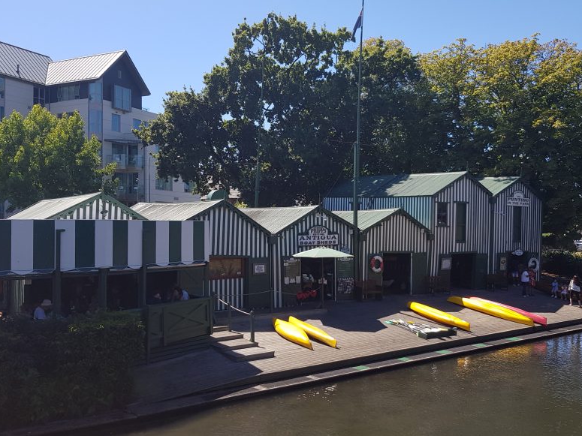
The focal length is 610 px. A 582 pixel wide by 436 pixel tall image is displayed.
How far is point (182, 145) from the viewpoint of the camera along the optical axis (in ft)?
139

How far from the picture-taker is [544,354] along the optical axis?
70.0 feet

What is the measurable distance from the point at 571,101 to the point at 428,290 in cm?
1593

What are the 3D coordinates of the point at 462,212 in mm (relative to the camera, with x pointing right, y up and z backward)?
(9139, 281, -31965)

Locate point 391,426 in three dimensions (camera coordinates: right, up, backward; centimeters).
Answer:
(229, -476, -1380)

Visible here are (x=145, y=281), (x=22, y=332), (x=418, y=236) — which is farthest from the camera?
(x=418, y=236)

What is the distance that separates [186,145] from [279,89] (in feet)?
24.6

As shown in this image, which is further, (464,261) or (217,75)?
(217,75)

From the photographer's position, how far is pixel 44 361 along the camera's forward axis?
44.3 ft

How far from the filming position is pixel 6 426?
1280 cm

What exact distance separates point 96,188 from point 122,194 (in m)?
15.1

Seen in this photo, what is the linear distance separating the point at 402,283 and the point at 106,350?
18980 mm

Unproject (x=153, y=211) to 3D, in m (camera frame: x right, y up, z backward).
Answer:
(-6.10, 0.30, -27.42)

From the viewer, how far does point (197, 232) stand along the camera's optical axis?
18.5 metres

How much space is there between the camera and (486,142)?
39645 mm

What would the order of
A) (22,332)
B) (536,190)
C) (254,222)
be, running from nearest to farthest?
(22,332) < (254,222) < (536,190)

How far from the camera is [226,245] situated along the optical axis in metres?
23.7

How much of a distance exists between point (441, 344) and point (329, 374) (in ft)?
18.5

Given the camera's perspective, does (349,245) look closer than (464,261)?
Yes

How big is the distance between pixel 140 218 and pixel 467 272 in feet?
65.0

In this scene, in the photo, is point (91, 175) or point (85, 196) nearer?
point (85, 196)

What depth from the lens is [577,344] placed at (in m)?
23.1

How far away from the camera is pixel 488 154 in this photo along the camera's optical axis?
1586 inches
